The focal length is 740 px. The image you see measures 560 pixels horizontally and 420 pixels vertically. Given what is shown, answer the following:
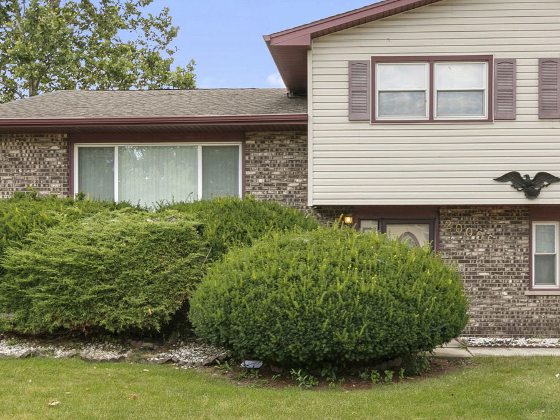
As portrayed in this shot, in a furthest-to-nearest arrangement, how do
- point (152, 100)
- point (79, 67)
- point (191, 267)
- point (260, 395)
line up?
point (79, 67) → point (152, 100) → point (191, 267) → point (260, 395)

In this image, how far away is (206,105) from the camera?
14623 mm

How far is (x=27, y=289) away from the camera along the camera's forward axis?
10.5 m

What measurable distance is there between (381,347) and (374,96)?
5449 millimetres

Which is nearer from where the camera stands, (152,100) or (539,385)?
(539,385)

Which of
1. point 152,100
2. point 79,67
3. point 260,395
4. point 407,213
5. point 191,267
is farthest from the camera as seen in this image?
point 79,67

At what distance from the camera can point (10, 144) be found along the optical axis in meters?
14.3

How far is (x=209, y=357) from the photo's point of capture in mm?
9849

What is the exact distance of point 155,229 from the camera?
10.6 m

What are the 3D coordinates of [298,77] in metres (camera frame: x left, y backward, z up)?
(-0.36, -14.26, 2.55)

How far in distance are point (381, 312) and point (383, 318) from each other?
73mm

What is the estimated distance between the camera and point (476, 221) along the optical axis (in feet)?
40.8

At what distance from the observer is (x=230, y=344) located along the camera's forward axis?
8.85 meters

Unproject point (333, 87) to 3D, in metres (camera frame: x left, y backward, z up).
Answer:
(-0.91, -12.45, 2.07)

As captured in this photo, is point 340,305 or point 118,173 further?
point 118,173

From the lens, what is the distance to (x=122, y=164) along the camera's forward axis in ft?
46.5

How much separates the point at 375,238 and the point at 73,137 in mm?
7256

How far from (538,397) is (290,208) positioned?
5605 mm

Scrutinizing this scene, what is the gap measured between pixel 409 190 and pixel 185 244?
12.9 feet

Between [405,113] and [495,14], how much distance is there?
7.38ft

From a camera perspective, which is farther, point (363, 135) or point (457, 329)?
point (363, 135)

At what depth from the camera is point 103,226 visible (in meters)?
10.9

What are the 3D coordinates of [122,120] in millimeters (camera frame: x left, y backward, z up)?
(2745, -13246, 1558)
